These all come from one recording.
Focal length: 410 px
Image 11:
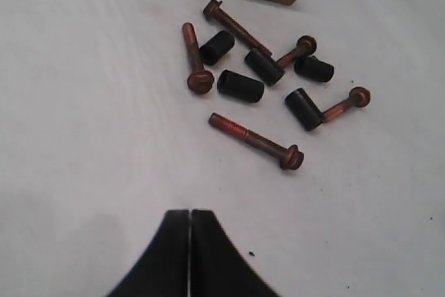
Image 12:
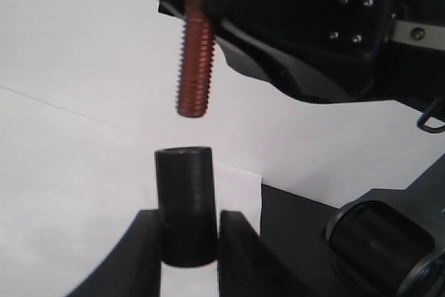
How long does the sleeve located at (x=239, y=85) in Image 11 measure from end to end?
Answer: 1.4 inches
